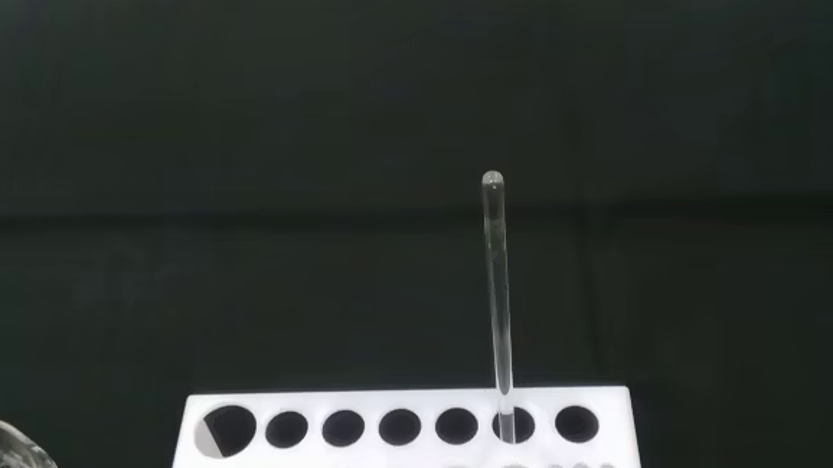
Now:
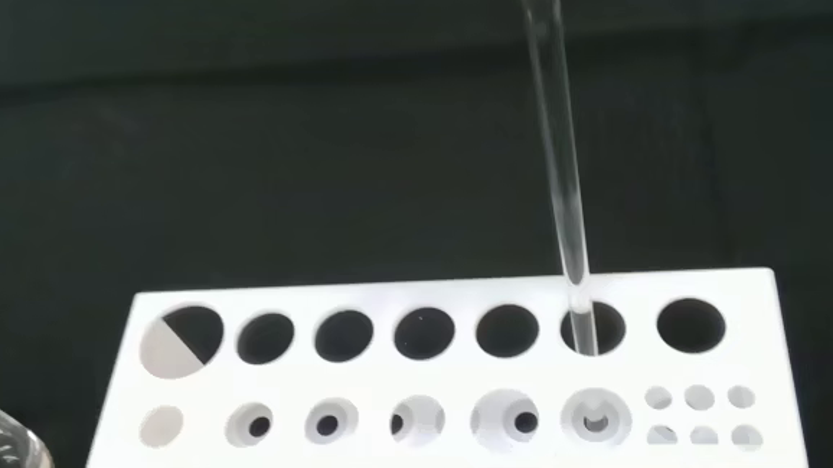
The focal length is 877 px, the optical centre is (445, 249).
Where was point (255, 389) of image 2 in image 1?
[282, 465]
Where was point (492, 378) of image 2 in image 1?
[446, 458]
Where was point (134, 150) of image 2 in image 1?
[146, 277]
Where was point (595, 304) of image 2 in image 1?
[515, 408]
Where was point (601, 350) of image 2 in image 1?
[518, 440]
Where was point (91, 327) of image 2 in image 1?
[117, 420]
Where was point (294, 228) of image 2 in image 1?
[281, 344]
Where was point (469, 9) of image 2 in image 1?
[413, 175]
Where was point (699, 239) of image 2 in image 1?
[583, 360]
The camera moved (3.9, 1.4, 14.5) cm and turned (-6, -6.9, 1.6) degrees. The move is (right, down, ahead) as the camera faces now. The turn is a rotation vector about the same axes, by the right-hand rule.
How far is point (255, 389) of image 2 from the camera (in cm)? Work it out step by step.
Same point in image 1: (282, 465)
Lens distortion: small
Corrected for the turn = (282, 465) rotated by (6, 6.9, -1.6) degrees = (396, 370)
Shift in x = 396 − 255 = 141 px
Pixels from centre = 396 − 445 = -49 px
Depth = (focal length × move right − pixels from centre × move ahead) ÷ shift = (877 × 3.9 − (-49) × 14.5) ÷ 141 = (3420.3 − (-710.5)) ÷ 141 = 4130.8 ÷ 141 = 29.3 cm
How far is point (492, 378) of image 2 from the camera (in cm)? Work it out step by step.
Same point in image 1: (446, 458)
Lens distortion: small
Corrected for the turn = (446, 458) rotated by (6, 6.9, -1.6) degrees = (556, 363)
Shift in x = 556 − 492 = 64 px
Pixels from centre = 556 − 445 = 111 px
Depth = (focal length × move right − pixels from centre × move ahead) ÷ shift = (877 × 3.9 − 111 × 14.5) ÷ 64 = (3420.3 − 1609.5) ÷ 64 = 1810.8 ÷ 64 = 28.3 cm
